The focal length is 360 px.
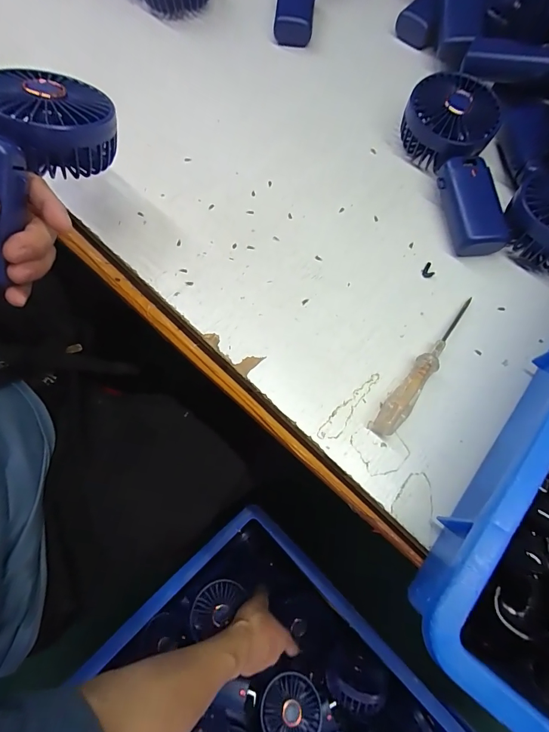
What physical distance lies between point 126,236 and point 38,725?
0.37m

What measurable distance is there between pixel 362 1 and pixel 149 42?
285 millimetres

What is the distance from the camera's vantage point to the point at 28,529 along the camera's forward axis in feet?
1.10

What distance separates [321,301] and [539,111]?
1.042 feet

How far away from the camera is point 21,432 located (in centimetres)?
36.1

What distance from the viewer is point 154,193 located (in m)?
0.35

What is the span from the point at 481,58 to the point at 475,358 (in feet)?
1.03

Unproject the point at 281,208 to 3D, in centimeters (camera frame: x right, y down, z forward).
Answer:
(0.7, -15.0, 34.6)

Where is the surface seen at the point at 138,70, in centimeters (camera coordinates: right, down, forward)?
(-17.5, -38.1, 46.9)

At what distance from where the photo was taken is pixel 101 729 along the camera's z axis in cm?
27.3

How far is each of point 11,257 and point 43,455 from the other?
0.22 meters

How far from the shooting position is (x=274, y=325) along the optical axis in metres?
0.30

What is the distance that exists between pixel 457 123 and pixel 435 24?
17.3 centimetres

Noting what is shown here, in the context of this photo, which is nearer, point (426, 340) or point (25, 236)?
point (25, 236)

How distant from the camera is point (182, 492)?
39.0 cm

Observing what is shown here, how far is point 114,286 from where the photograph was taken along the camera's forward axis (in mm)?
339

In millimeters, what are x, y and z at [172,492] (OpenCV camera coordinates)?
(-110, 135, 391)

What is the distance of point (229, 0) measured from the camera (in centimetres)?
46.5

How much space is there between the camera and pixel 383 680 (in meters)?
0.53

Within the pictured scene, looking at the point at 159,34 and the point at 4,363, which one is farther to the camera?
the point at 159,34

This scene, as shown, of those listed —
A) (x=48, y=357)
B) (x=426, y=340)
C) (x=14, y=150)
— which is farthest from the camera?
(x=48, y=357)

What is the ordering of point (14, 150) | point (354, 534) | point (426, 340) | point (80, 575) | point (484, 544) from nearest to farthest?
point (484, 544)
point (14, 150)
point (426, 340)
point (80, 575)
point (354, 534)

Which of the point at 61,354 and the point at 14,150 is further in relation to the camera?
the point at 61,354
